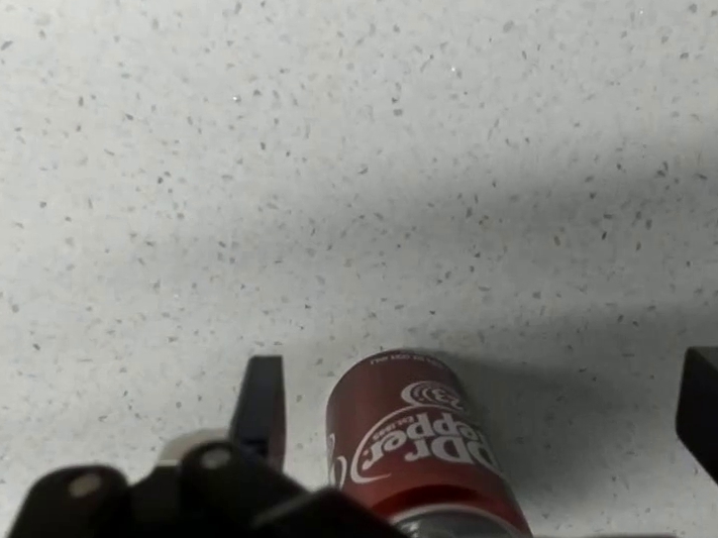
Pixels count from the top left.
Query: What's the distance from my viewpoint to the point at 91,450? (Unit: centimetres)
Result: about 29.0cm
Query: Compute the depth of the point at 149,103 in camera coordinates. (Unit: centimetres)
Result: about 25.5cm
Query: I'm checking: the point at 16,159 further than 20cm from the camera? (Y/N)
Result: Y
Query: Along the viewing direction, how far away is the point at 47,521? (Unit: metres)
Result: about 0.095m
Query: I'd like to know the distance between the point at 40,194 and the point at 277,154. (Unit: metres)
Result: about 0.085m
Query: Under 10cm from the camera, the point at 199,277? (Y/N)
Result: N
